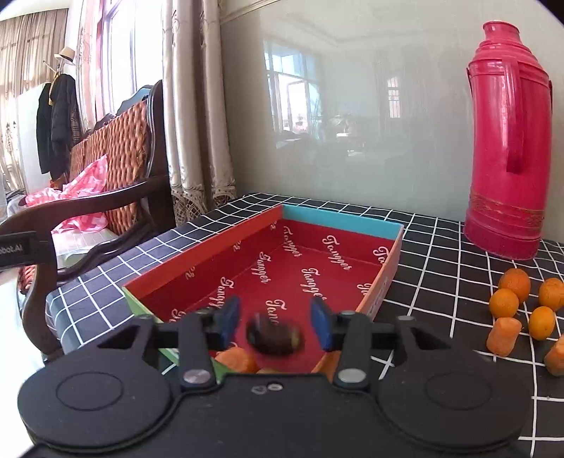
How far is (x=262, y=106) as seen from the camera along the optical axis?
0.595 meters

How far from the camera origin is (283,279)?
0.284 meters

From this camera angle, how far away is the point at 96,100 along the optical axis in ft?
4.162

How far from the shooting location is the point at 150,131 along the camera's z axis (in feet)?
2.263

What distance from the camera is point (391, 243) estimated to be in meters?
0.272

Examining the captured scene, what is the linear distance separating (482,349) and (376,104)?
45.9 cm

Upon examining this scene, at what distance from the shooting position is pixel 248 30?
528 millimetres

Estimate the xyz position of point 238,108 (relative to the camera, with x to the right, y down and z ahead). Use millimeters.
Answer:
(-100, -352, 639)

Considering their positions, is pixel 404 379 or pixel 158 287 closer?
pixel 404 379

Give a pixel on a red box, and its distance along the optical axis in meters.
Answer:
(293, 268), 0.306 meters

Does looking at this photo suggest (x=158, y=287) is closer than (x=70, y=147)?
Yes

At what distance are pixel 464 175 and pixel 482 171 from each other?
0.116m

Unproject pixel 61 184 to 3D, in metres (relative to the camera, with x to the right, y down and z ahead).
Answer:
(-1.775, -0.452, 1.600)

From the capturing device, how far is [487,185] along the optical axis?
27.5 cm

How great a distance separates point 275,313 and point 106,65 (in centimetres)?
191.0

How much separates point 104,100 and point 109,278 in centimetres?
164.8

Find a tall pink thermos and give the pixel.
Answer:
(508, 148)

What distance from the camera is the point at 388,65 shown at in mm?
390

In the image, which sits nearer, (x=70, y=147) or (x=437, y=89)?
(x=437, y=89)
